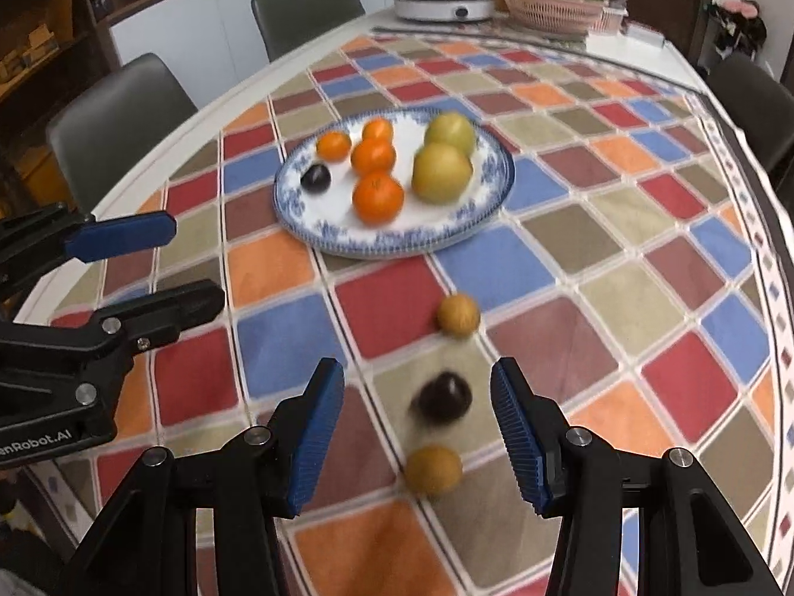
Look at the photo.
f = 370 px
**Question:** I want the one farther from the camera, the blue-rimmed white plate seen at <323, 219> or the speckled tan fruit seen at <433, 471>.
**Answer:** The blue-rimmed white plate.

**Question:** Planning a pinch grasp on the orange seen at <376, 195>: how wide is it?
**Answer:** 3.9 cm.

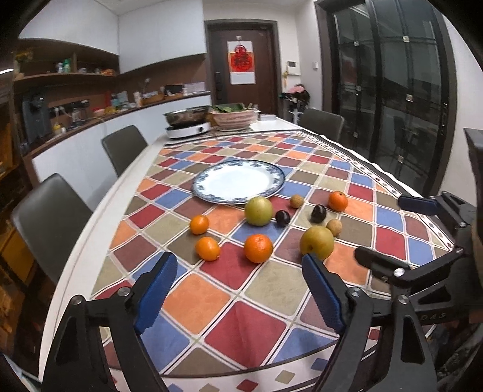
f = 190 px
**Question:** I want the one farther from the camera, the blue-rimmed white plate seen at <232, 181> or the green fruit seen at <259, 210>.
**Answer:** The blue-rimmed white plate.

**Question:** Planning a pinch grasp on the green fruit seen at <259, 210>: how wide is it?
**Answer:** 4.6 cm.

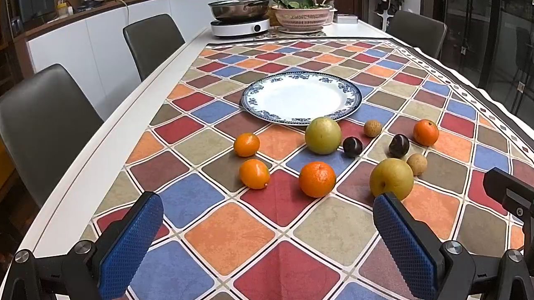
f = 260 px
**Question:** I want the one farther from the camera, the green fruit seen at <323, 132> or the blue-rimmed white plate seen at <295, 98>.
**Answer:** The blue-rimmed white plate.

